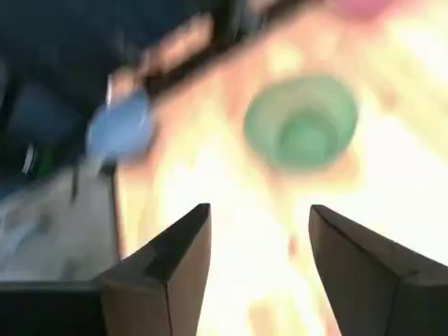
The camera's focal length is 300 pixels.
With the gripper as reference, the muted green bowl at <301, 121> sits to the right.
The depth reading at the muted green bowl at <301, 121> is 499 millimeters.
